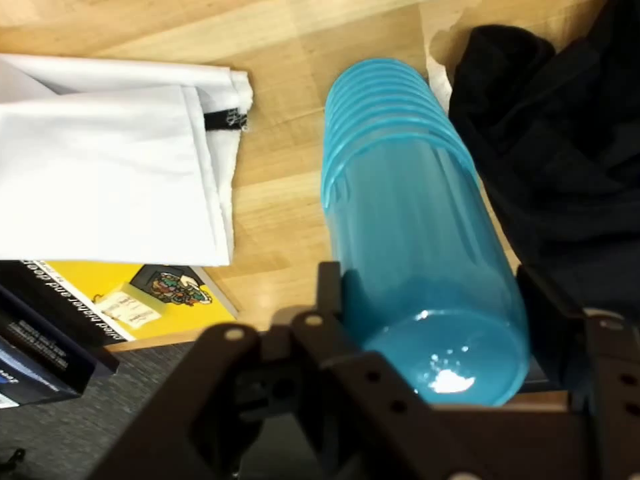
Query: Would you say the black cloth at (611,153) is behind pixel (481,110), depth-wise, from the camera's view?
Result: No
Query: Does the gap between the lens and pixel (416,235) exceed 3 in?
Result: Yes
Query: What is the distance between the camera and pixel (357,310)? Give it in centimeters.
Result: Its depth is about 14.0 cm.
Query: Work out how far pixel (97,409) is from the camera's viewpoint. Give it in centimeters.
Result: I'd say 322.3 cm.
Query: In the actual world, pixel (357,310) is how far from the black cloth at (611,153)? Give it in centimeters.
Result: 18.2 cm
